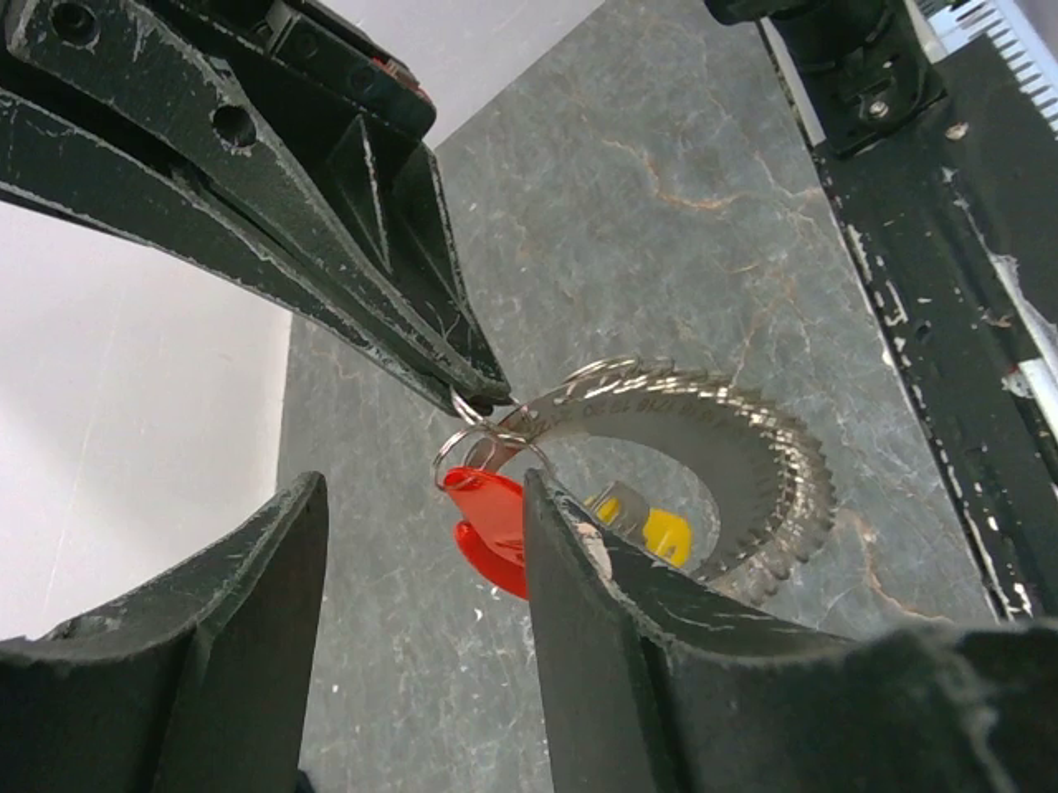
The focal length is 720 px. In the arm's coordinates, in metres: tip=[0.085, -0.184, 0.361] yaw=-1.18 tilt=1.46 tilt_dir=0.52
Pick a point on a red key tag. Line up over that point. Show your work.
Red key tag: at (485, 494)
Where the gripper would land: (955, 665)
Offset right in the image ≈ -0.005 m
Offset up in the image ≈ 0.006 m
Image right, in the arm's axes = (cos(yaw), sin(yaw)) = (cos(-1.18), sin(-1.18)) = (0.381, -0.925)
Image up, in the arm's axes = (-sin(yaw), cos(yaw)) = (0.925, 0.381)
Move = offset right × image right + offset up × image up = -0.005 × (0.381, -0.925) + 0.006 × (0.925, 0.381) = (0.004, 0.007) m
New position = tip + move = (0.085, -0.184) + (0.004, 0.007) = (0.089, -0.177) m
Length of the move = √(0.004² + 0.007²) = 0.008 m
Lined up before moving (within 0.02 m)? 0.008 < 0.02, so yes
